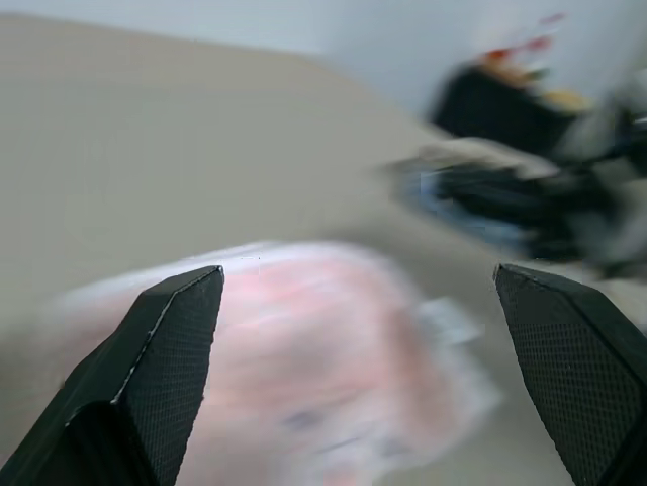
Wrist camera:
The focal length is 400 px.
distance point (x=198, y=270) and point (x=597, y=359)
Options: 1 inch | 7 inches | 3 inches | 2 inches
3 inches
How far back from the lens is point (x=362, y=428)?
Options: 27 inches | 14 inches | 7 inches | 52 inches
7 inches
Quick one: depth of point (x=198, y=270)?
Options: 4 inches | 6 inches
4 inches
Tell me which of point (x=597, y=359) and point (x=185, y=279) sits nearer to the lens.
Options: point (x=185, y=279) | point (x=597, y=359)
point (x=597, y=359)
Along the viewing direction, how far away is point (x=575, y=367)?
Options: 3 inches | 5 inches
3 inches
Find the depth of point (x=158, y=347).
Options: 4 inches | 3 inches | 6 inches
3 inches
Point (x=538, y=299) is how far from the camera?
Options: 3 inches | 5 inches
3 inches
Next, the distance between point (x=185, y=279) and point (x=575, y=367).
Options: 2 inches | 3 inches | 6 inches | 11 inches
3 inches
